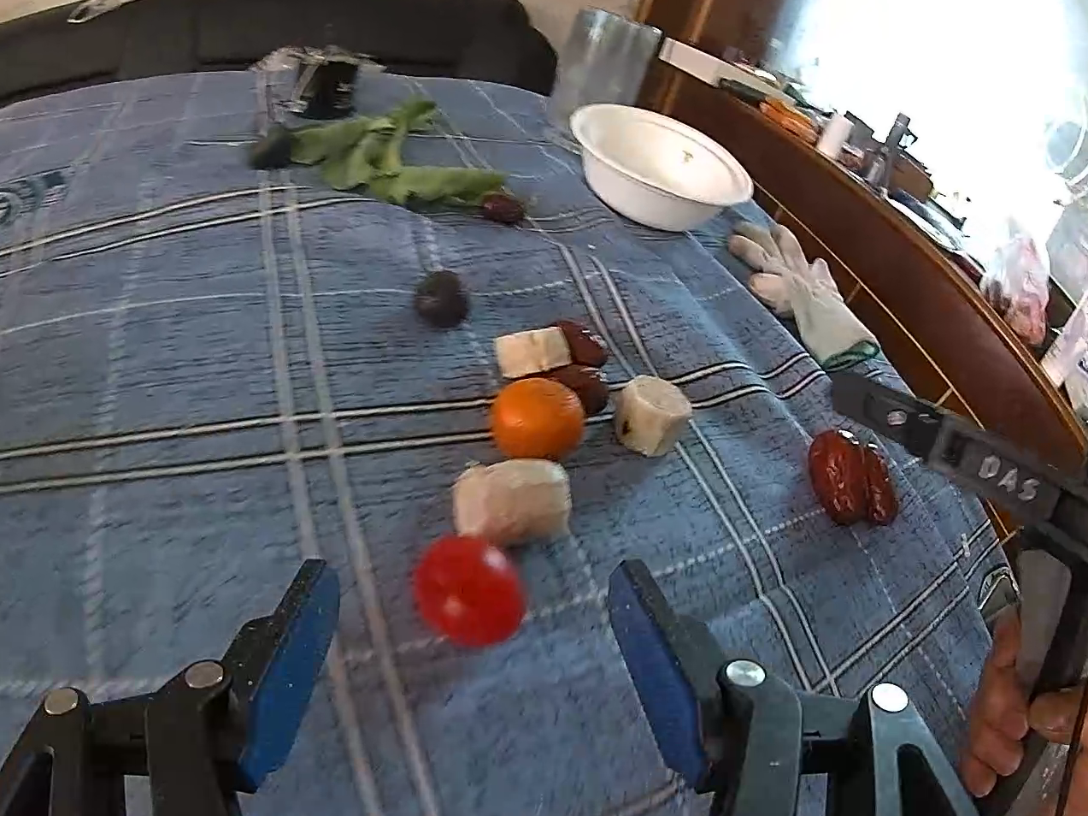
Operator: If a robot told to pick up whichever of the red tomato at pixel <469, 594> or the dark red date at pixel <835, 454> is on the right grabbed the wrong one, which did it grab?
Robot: The red tomato
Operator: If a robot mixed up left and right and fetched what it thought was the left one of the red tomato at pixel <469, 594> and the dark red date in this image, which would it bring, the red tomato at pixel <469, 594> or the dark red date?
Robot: The dark red date
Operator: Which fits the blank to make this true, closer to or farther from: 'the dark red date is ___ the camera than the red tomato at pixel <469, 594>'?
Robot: Farther from
